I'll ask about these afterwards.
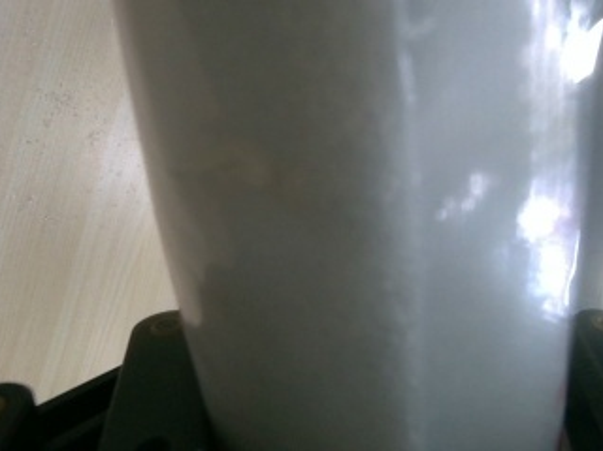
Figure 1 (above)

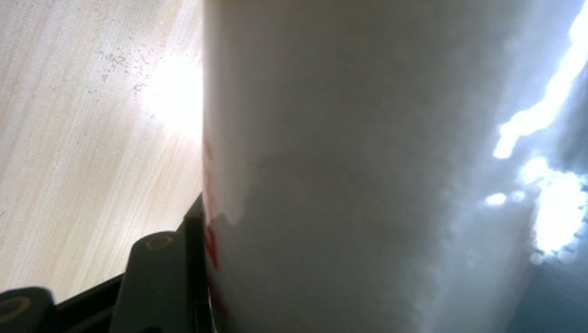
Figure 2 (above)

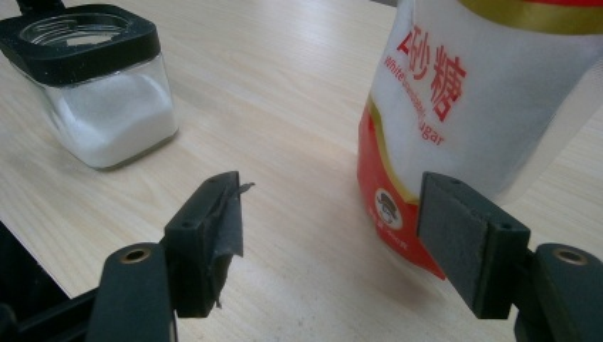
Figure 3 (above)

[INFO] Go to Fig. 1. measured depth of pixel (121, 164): 25 centimeters
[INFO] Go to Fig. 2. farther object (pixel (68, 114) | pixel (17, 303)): pixel (68, 114)
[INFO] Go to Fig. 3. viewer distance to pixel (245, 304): 15 centimeters
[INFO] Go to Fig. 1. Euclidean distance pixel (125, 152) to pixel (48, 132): 6 centimeters
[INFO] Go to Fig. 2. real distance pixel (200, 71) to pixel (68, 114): 14 centimeters
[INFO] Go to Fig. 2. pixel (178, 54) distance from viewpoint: 24 centimeters
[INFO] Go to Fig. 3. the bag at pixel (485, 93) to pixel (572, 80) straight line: 2 centimeters
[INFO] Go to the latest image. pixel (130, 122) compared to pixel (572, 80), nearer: pixel (572, 80)
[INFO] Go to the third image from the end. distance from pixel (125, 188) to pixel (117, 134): 4 centimeters
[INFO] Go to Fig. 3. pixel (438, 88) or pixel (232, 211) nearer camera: pixel (232, 211)
